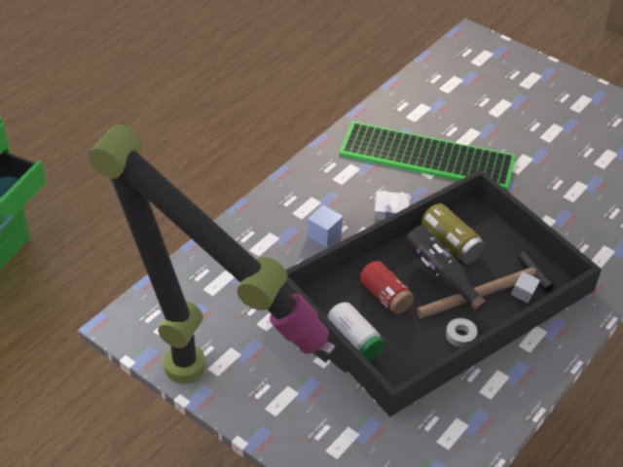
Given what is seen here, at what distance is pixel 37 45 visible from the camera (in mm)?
4279

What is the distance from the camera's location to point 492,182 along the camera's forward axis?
2.60 m

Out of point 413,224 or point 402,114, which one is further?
point 402,114

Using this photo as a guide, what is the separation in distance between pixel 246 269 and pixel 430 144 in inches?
40.01

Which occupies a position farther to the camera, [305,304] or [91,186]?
[91,186]

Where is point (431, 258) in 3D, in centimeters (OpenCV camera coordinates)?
(26.9, 5.6, 242.0)

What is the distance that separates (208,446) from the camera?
300.7 centimetres

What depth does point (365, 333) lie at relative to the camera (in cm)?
227.7

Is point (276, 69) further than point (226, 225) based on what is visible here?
Yes

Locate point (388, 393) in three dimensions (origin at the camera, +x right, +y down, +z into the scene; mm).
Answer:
(155, 321, 2172)

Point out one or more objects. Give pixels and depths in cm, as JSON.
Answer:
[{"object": "box", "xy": [389, 203], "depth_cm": 261.1}]

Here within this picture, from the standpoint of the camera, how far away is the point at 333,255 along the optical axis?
244.6 cm

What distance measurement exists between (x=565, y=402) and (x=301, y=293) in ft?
3.79

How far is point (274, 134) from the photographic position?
3935 millimetres

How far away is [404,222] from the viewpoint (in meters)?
2.54

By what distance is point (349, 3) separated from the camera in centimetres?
453.2

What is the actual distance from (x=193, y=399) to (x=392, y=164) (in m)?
0.85

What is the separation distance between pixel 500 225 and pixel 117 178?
3.476 ft
